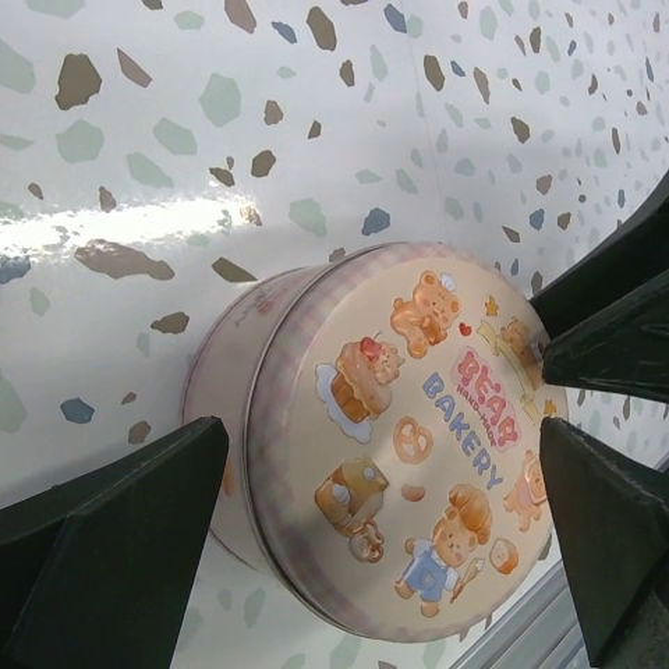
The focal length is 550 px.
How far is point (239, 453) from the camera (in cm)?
16.0
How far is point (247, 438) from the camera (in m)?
0.154
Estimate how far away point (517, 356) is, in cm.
21.1
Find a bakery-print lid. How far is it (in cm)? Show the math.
Position in the image: (403, 400)
Endpoints: (378, 637), (431, 246)
Apparent size = √((431 − 378)² + (637 − 246)²) = 395 px
Actual size ≈ 12.5 cm
Depth = focal length × actual size / apparent size = 550 × 12.5 / 395 = 17.4 cm
